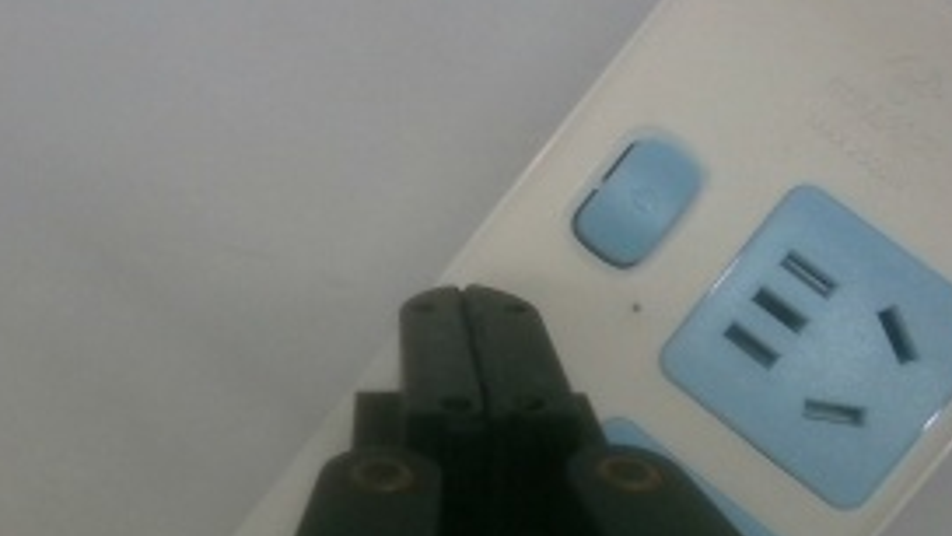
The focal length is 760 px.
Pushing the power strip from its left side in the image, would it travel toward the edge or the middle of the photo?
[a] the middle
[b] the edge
[b] the edge

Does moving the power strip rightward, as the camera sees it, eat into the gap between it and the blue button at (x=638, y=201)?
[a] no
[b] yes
[a] no

